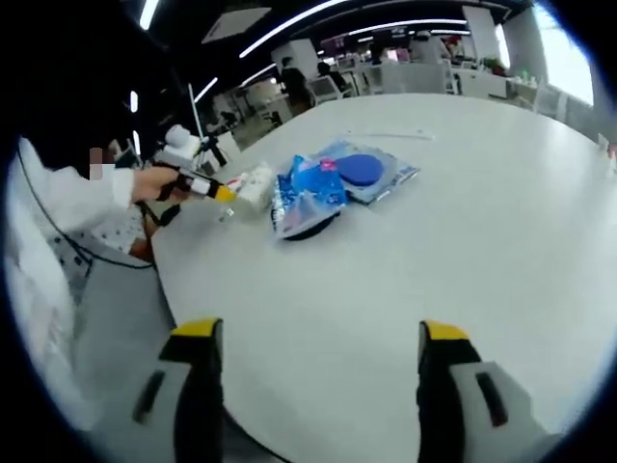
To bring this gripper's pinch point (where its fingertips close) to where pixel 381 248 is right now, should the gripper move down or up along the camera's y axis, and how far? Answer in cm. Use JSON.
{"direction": "up", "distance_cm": 3.9}

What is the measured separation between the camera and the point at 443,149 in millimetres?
315

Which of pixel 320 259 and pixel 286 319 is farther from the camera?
pixel 320 259

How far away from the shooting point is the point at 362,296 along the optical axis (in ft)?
0.620

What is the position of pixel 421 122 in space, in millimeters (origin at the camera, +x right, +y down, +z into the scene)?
(281, -300, 434)

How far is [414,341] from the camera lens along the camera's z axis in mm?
140

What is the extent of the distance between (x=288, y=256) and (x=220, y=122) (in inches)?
229.23

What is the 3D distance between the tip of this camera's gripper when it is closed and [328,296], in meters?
0.075

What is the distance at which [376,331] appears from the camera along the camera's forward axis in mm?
160

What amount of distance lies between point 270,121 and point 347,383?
511.2 centimetres

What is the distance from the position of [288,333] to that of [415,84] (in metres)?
1.386

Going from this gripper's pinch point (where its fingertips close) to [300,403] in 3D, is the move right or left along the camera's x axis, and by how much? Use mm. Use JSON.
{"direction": "left", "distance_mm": 27}

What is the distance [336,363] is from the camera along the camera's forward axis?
15.1cm

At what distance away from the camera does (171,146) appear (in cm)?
27.4

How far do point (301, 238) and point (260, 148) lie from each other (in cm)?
58.9

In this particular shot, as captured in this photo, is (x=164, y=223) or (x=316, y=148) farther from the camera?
(x=164, y=223)

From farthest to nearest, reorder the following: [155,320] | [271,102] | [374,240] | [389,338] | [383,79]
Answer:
[271,102], [383,79], [155,320], [374,240], [389,338]

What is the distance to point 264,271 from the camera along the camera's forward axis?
0.845 ft

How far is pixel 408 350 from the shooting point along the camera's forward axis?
137 millimetres

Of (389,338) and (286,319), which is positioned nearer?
(389,338)

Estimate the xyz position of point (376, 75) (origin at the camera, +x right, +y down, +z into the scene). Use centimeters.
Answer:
(72.7, -195.9, 185.9)

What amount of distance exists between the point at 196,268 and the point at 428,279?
14.29 inches

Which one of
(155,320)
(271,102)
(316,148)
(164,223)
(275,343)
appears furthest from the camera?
(271,102)

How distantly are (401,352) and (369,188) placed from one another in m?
0.227

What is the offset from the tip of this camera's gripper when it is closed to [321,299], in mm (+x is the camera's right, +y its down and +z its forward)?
(-7, 13, 75)

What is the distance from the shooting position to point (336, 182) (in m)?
0.279

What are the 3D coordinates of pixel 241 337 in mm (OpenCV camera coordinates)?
(-87, 118, 199)
